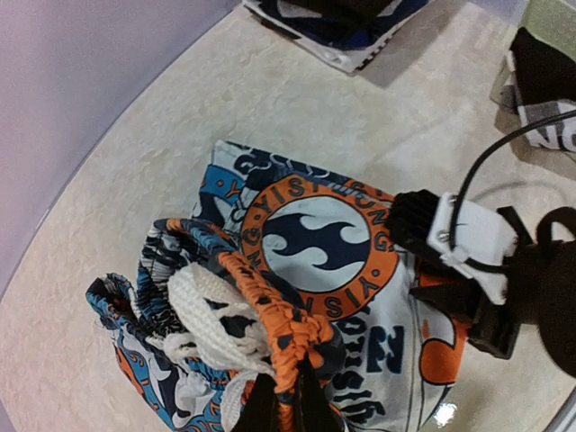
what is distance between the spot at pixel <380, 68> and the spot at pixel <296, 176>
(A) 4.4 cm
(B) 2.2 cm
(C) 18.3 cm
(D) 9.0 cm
(C) 18.3 cm

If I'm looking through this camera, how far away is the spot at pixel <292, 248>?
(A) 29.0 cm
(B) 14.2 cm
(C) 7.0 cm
(A) 29.0 cm

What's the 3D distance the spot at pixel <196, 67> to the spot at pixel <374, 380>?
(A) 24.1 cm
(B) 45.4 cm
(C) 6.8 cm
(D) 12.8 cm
(B) 45.4 cm

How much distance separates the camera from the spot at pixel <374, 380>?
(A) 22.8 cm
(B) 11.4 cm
(A) 22.8 cm

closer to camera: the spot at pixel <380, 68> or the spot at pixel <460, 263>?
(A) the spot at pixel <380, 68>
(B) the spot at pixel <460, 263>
(B) the spot at pixel <460, 263>

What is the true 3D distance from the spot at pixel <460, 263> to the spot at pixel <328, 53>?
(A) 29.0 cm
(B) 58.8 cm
(A) 29.0 cm

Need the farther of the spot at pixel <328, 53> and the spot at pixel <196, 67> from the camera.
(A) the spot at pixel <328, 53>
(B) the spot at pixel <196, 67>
(B) the spot at pixel <196, 67>

